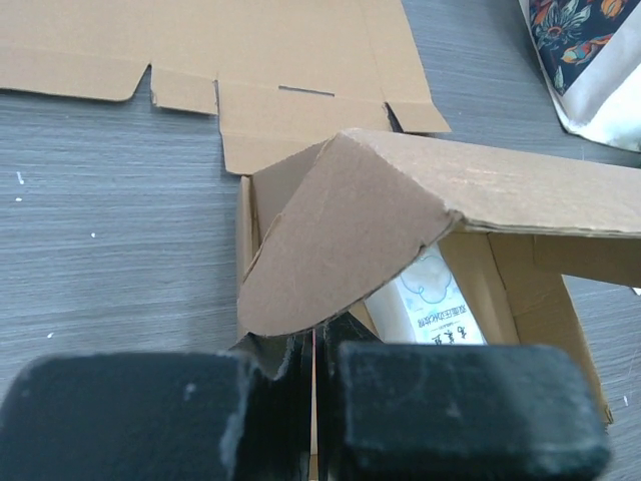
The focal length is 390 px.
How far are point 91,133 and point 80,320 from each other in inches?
5.88

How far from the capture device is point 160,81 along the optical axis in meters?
0.349

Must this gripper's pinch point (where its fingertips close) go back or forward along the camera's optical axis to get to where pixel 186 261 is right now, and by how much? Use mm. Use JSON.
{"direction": "forward", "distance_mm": 143}

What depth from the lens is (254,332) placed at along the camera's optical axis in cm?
10.3

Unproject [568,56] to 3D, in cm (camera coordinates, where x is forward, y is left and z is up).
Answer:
(51.3, -32.6, 24.5)

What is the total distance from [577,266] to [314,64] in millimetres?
315

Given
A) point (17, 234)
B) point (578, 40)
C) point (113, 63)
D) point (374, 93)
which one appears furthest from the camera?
point (578, 40)

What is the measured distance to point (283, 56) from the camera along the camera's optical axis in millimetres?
411

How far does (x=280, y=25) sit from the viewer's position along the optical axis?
42.9 cm

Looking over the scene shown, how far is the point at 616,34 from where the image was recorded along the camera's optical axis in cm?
47.1

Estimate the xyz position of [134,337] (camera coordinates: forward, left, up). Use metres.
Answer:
(0.260, 0.124, -0.063)

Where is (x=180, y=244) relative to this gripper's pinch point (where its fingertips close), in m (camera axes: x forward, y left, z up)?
(0.146, 0.103, 0.017)

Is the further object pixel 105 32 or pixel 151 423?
pixel 105 32

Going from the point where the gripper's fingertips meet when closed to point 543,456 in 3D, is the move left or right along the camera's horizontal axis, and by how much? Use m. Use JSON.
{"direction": "right", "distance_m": 0.020}

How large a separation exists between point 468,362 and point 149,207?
305 millimetres

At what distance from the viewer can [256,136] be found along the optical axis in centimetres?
35.7

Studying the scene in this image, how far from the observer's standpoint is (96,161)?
301mm

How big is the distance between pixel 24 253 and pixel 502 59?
0.598m

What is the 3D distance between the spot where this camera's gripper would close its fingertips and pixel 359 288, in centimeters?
7.0

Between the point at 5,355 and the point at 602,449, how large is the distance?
298mm

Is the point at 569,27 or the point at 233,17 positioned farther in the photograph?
the point at 569,27

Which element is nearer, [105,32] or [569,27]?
[105,32]

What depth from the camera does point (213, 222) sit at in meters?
0.311

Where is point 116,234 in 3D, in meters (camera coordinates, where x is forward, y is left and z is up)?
(0.283, 0.148, 0.006)

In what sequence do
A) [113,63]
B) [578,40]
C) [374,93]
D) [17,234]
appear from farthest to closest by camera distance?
[578,40]
[374,93]
[113,63]
[17,234]

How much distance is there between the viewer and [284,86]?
0.393 meters

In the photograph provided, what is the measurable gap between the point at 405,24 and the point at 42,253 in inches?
18.83
